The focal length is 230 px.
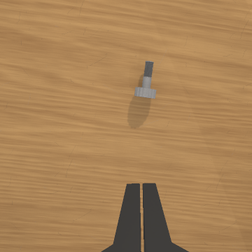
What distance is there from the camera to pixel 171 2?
209 millimetres

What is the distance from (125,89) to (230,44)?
10.9cm

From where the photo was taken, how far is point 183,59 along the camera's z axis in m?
0.215

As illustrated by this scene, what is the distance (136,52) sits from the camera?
0.705ft

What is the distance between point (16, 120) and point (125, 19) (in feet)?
0.449

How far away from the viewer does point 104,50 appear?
0.706ft

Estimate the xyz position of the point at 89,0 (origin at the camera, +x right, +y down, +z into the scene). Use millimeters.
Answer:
(-32, -112, 210)

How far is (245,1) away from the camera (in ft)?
0.680

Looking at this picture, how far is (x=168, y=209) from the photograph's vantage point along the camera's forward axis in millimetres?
233

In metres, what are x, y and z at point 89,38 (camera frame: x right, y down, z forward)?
(-0.032, -0.080, 0.214)

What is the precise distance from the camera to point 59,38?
214 mm

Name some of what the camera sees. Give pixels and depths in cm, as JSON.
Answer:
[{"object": "bolt", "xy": [146, 83], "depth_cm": 20.5}]

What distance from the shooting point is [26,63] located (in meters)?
0.218
